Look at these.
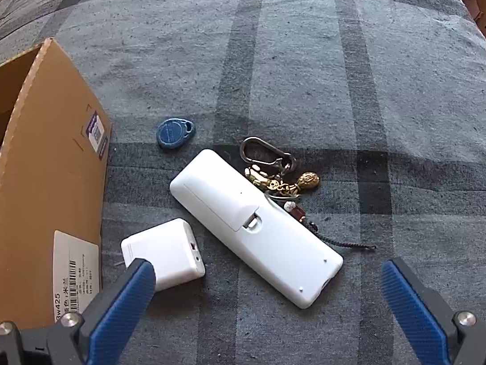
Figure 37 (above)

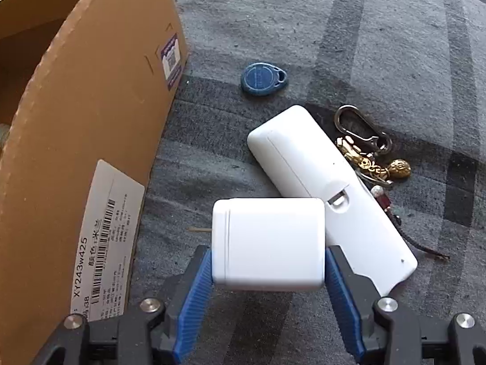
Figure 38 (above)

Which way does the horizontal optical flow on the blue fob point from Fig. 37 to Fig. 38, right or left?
Right.

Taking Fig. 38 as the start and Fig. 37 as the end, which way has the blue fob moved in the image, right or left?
Left.

